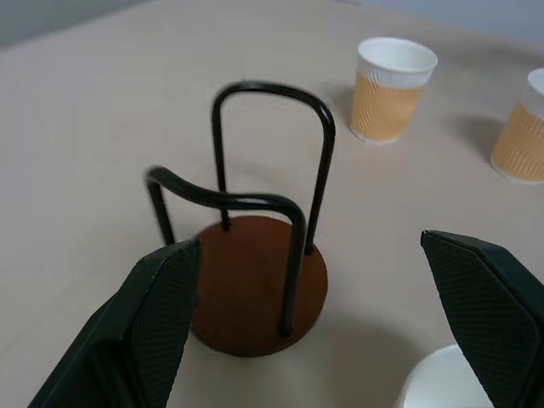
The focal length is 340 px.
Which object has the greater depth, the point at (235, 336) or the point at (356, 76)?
point at (356, 76)

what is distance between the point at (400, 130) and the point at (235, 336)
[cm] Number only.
25.7

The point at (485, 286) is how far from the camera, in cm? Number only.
7.3

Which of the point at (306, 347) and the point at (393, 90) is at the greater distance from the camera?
point at (393, 90)

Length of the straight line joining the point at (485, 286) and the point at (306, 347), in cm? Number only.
14.3

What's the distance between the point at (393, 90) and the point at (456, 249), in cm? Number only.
24.0

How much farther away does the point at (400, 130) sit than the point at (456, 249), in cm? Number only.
24.9

